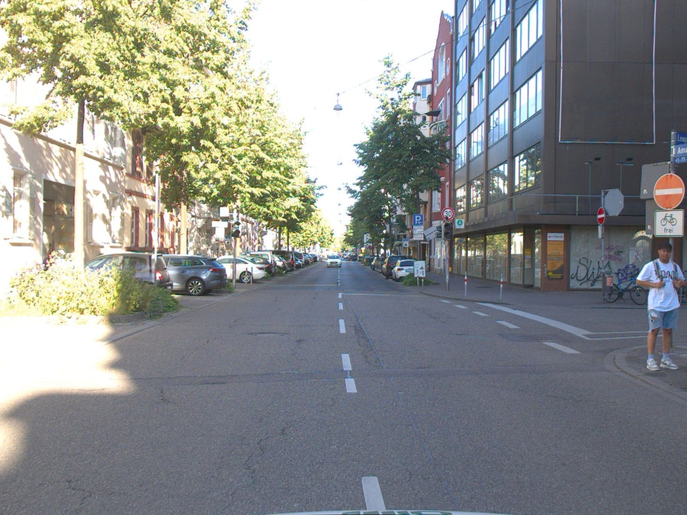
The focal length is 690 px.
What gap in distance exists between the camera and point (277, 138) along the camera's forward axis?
41.6 metres

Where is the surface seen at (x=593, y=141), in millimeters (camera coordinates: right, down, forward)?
(10623, -4703, 29165)

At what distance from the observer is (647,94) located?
29.2m

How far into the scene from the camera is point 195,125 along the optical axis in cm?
2803

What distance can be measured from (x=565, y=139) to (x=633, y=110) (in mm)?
3158

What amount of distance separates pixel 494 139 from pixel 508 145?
13.2 feet

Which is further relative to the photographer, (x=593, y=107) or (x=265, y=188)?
(x=265, y=188)

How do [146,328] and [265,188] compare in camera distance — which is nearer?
[146,328]

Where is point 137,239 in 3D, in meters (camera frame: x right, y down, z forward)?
(-11.41, -0.94, 38.66)

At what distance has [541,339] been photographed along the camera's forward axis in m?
13.1

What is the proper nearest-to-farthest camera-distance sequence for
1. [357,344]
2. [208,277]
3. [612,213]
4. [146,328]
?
[357,344] < [146,328] < [208,277] < [612,213]

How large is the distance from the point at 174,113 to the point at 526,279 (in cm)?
1756

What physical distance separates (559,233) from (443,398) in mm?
23429

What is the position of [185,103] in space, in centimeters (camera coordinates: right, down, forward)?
(-623, -579, 2746)

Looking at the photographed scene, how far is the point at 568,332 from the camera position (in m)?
14.5

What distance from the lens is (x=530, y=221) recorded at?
96.1ft

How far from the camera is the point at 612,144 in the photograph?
28746 millimetres

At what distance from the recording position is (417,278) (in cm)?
3850

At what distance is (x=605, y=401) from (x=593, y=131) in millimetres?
23890

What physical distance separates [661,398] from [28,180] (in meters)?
23.3

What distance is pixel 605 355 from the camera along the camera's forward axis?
11182 mm

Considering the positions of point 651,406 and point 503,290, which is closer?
point 651,406

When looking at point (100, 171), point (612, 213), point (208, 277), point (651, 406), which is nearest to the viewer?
point (651, 406)
